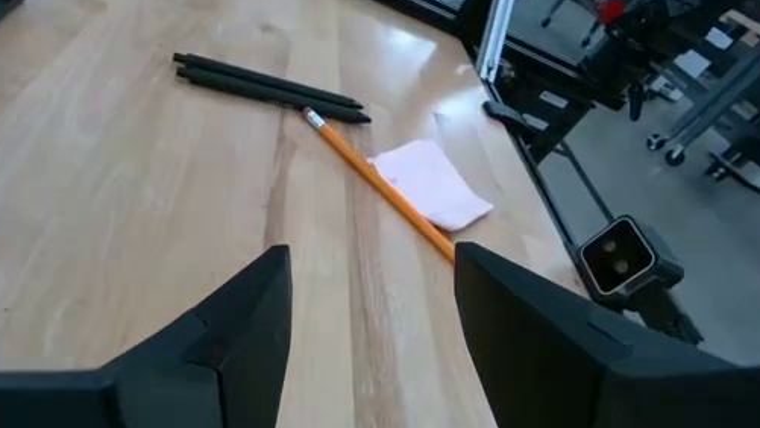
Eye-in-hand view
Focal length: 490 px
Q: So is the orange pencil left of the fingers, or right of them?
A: left
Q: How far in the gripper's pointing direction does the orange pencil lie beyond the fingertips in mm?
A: 233
